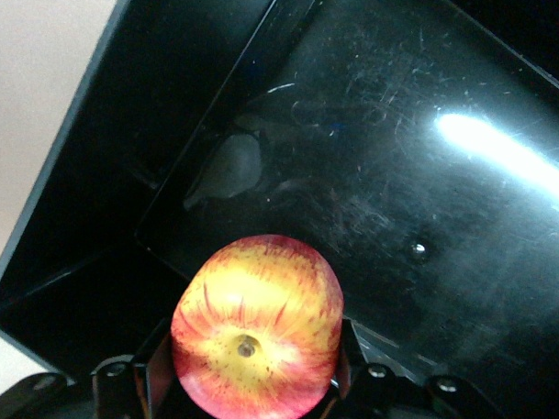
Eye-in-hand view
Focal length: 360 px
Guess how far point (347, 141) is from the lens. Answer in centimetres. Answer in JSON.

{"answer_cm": 20.1}

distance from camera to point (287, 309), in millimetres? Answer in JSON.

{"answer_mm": 122}

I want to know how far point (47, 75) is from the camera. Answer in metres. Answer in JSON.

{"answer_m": 0.226}

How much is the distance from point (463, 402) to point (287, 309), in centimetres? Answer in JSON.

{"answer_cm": 5.8}

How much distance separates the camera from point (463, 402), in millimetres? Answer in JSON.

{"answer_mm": 97}

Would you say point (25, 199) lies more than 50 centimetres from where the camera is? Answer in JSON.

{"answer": false}

